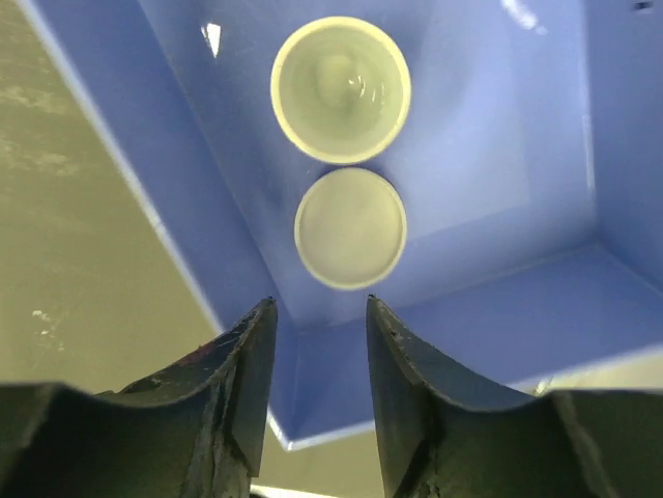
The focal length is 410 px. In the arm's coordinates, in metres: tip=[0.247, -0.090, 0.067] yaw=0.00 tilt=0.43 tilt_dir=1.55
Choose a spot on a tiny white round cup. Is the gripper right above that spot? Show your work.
Tiny white round cup: pixel (342, 87)
Going straight down, the gripper lands at: (321, 251)
Gap right in the picture ~ 0.008 m
Gap up in the picture ~ 0.073 m
Picture right, in the arm's axes = (cos(yaw), sin(yaw)) = (cos(0.00), sin(0.00)) = (1.000, 0.000)
Picture up, in the arm's axes = (-sin(yaw), cos(yaw)) = (0.000, 1.000)
Move = gap right * picture right + gap up * picture up = 0.008 * (1.000, 0.000) + 0.073 * (0.000, 1.000) = (0.008, 0.073) m
Goal = tip + move = (0.247, -0.090) + (0.008, 0.073) = (0.255, -0.017) m
Length of the move = sqrt(0.008**2 + 0.073**2) = 0.073 m
Lined up (within 0.02 m)? 0.073 >= 0.02, so no
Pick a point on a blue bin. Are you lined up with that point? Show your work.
Blue bin: pixel (523, 165)
Going straight down, the gripper lands at: (321, 251)
Gap right in the picture ~ 0.088 m
Gap up in the picture ~ 0.042 m
Picture right, in the arm's axes = (cos(yaw), sin(yaw)) = (cos(0.00), sin(0.00)) = (1.000, 0.000)
Picture up, in the arm's axes = (-sin(yaw), cos(yaw)) = (0.000, 1.000)
Move = gap right * picture right + gap up * picture up = 0.088 * (1.000, 0.000) + 0.042 * (0.000, 1.000) = (0.088, 0.042) m
Goal = tip + move = (0.247, -0.090) + (0.088, 0.042) = (0.335, -0.048) m
Length of the move = sqrt(0.088**2 + 0.042**2) = 0.098 m
Lined up (within 0.02 m)? 0.098 >= 0.02, so no
